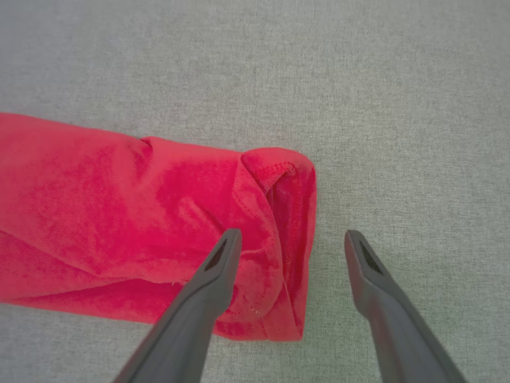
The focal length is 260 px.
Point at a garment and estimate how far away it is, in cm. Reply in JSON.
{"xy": [94, 210], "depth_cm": 14.1}
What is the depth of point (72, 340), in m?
0.151
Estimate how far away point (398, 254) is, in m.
0.160
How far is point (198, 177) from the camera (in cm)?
14.3
